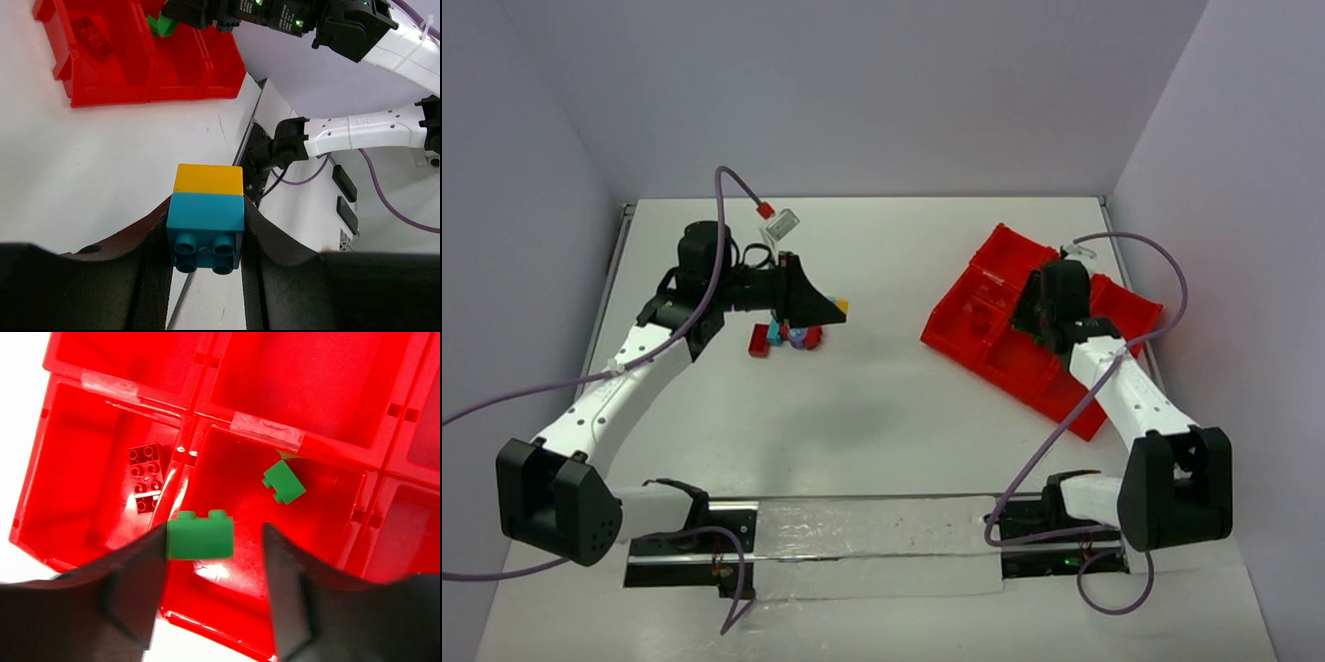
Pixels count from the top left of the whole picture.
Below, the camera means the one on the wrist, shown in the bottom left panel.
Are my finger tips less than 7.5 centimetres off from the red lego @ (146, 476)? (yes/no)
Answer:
No
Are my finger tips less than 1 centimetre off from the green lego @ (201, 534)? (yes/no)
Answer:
No
